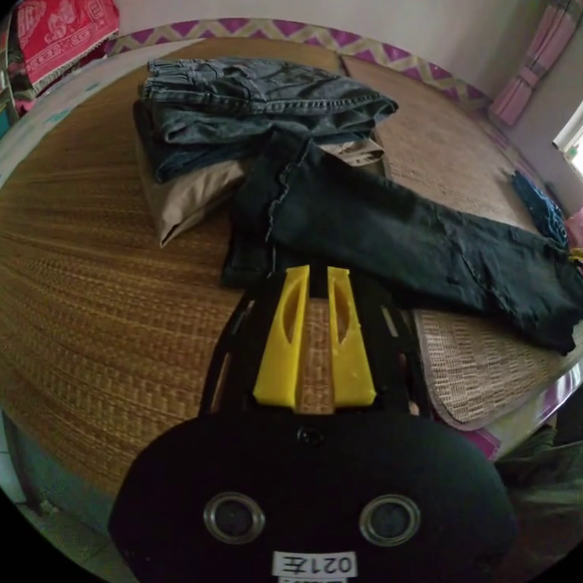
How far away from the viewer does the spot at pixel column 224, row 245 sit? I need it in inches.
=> 10.7
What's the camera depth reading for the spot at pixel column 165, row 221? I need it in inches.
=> 9.1
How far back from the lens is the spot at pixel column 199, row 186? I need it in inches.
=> 9.6
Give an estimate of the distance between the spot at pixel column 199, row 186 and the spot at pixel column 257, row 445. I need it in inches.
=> 10.8
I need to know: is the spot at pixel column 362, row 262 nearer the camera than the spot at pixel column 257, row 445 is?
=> Nope
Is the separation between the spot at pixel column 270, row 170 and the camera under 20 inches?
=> Yep
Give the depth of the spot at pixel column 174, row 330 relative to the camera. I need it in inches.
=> 8.9
